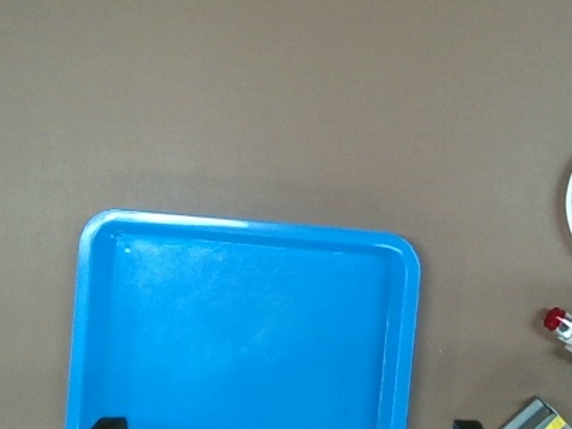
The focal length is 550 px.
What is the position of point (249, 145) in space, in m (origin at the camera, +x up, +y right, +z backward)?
(0.070, -0.036, -0.568)

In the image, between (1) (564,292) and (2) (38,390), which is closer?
(1) (564,292)

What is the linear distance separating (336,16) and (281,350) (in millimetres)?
344

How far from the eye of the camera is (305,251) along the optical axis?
0.555 metres

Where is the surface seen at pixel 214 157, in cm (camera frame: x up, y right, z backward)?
(5.7, -7.2, -57.1)

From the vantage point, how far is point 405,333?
1.696ft

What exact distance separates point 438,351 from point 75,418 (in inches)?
14.52

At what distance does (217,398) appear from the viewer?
0.559 m

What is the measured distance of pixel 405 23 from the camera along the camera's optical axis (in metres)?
0.558

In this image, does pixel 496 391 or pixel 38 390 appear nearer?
pixel 496 391

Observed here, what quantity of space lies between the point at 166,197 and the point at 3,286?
19.6 centimetres

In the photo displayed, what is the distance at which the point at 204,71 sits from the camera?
577mm

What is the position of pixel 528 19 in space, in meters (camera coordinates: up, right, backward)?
(0.197, 0.245, -0.545)

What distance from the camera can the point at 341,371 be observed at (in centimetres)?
54.7

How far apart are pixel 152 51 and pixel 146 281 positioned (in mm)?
236

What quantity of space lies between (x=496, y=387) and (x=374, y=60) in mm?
354

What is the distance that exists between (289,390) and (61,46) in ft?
1.399

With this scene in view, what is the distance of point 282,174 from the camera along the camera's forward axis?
564 millimetres

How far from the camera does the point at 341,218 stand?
55.6cm

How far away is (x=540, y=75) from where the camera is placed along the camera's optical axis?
54.2cm

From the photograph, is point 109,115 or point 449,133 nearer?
point 449,133
